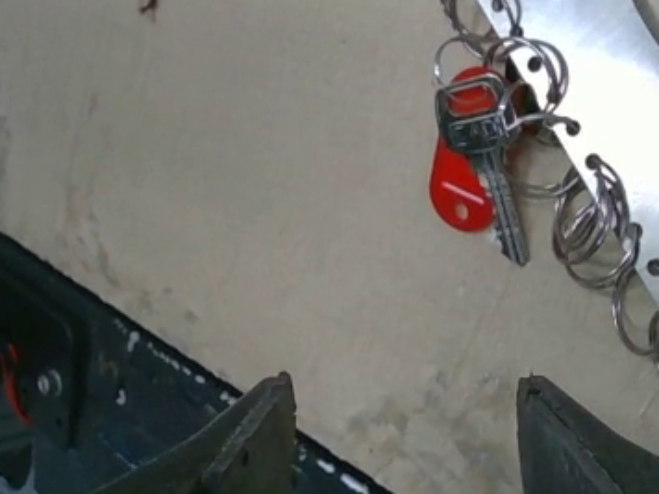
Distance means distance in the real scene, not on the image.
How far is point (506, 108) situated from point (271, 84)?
110mm

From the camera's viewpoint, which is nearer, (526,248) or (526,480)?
(526,480)

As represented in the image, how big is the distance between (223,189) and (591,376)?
0.17m

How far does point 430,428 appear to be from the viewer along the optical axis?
0.25m

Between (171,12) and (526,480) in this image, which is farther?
(171,12)

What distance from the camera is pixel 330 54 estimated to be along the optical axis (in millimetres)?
266

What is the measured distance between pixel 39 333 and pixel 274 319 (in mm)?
180

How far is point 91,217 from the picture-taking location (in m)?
0.40

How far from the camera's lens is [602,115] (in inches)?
7.53

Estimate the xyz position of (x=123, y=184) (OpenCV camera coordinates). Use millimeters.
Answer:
(-92, -29, 376)

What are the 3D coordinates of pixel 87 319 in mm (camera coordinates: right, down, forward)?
(-118, 36, 413)

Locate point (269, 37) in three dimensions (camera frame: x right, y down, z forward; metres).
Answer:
(-0.021, -0.074, 0.289)

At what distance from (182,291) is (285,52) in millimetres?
120

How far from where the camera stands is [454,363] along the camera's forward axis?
0.797 ft

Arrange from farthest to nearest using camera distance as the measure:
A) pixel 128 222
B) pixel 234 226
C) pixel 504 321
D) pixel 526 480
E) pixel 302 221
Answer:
pixel 128 222
pixel 234 226
pixel 302 221
pixel 504 321
pixel 526 480

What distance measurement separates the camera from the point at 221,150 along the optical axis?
1.042 ft

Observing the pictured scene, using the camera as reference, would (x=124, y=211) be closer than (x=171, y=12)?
No

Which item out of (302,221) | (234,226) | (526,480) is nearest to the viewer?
(526,480)

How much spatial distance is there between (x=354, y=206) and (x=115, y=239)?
0.16 meters

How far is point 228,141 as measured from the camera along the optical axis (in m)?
0.31

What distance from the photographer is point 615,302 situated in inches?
7.87

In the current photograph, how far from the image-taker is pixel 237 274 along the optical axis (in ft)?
1.05

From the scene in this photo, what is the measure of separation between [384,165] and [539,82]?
0.07 m
